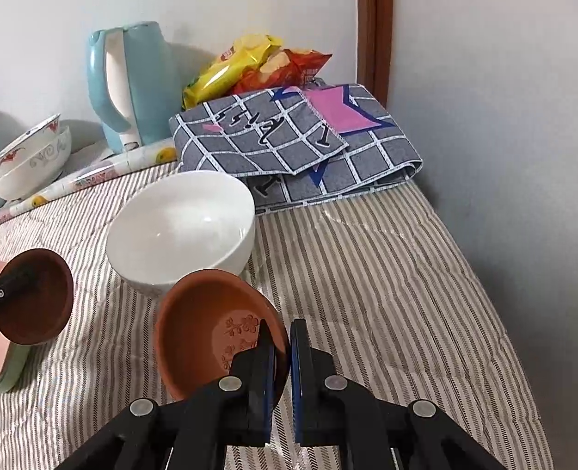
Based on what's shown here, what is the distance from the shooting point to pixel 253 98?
330 millimetres

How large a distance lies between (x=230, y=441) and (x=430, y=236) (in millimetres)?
263

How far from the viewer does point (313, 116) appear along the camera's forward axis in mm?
324

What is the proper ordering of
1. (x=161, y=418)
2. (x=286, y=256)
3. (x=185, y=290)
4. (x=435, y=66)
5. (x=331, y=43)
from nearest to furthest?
(x=161, y=418) < (x=185, y=290) < (x=286, y=256) < (x=435, y=66) < (x=331, y=43)

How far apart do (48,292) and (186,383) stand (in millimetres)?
136

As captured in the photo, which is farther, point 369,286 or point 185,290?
point 369,286

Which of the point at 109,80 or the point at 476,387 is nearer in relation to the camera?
the point at 476,387

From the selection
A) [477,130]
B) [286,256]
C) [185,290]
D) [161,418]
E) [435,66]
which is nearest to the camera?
[161,418]

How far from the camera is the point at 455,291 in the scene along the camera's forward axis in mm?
220

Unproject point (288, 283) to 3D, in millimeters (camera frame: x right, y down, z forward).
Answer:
(-1, 40, 233)

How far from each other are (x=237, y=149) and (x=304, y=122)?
3.59 inches

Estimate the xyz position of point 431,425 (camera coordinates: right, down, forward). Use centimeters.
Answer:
(3.7, 4.8, 5.4)

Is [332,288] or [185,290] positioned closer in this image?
[185,290]

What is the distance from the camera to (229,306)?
0.437 feet

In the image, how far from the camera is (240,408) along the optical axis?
68 millimetres

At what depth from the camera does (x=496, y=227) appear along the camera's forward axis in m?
0.318

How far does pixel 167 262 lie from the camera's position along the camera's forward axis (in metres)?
0.232

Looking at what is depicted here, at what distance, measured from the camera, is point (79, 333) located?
200 millimetres

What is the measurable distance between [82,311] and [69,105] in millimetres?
464

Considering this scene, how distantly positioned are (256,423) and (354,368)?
0.139 metres

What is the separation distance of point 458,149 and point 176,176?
1.278 feet

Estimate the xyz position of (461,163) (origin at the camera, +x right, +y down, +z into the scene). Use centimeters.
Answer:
(26.2, -11.2, 36.8)

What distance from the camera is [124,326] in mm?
207
